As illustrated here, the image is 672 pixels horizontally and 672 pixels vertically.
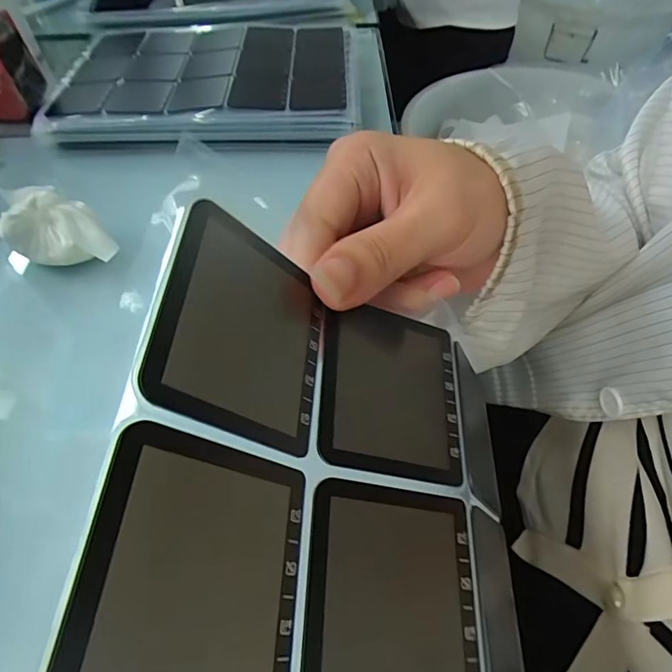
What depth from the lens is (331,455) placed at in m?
0.13

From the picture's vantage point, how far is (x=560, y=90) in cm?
87.5

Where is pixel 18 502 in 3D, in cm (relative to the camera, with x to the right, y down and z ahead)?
(-78.5, 41.2, 114.6)

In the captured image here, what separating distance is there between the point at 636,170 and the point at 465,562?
0.27m

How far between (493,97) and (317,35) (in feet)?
1.87

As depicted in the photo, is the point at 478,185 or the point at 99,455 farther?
the point at 99,455

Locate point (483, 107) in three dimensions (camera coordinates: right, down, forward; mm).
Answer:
(298, -462, 912)

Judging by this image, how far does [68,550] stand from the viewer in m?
1.13

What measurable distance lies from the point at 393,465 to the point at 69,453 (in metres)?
1.28

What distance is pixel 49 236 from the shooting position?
0.988 ft

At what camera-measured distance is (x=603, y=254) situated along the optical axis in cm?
22.0

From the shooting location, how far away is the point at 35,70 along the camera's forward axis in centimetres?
44.4

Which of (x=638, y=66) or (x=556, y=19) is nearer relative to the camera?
(x=638, y=66)

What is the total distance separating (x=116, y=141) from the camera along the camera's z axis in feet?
1.30

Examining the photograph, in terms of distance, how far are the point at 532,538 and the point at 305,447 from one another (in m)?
0.26

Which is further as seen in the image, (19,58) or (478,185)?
(19,58)

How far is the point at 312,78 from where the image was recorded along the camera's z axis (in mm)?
423

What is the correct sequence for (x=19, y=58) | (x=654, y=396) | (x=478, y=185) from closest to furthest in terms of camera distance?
1. (x=478, y=185)
2. (x=654, y=396)
3. (x=19, y=58)

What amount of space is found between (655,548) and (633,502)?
2.6cm

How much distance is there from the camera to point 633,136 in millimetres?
288

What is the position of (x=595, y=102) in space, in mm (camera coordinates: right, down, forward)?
(467, -419, 809)

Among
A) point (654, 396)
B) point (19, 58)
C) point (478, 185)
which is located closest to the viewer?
point (478, 185)

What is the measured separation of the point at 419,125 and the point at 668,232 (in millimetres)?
770
